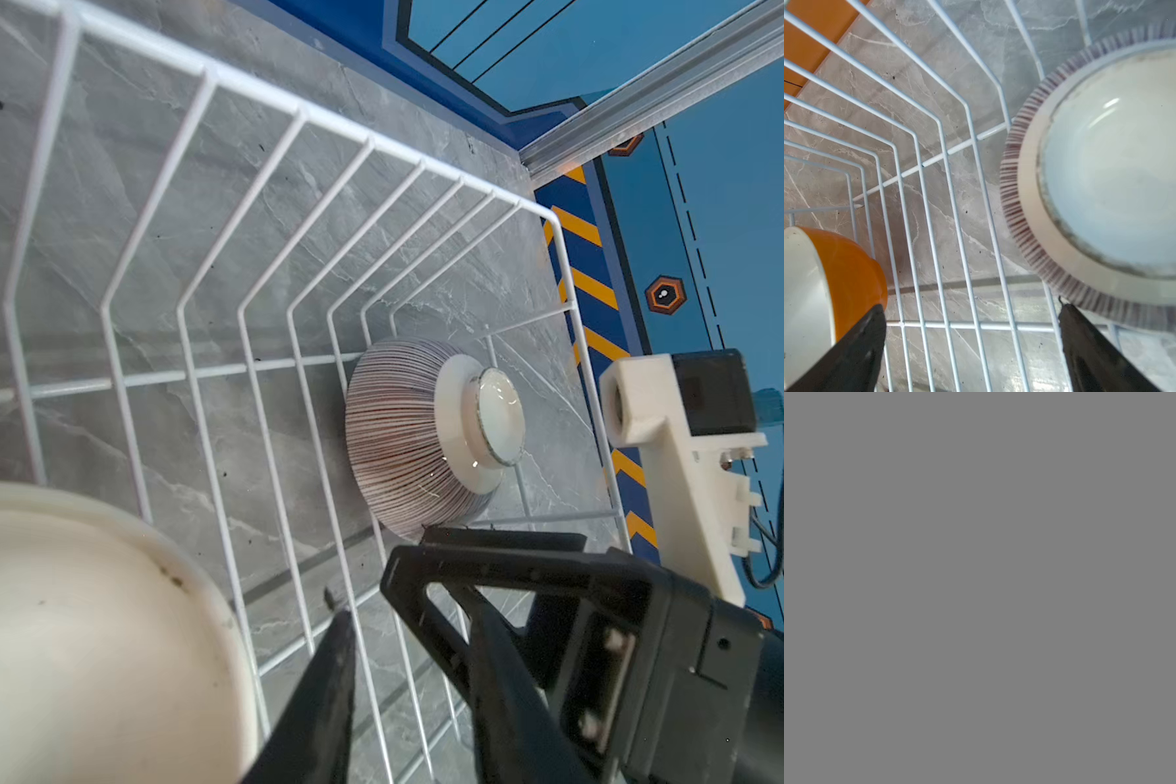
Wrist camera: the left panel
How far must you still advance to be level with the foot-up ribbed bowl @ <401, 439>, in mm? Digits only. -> 115
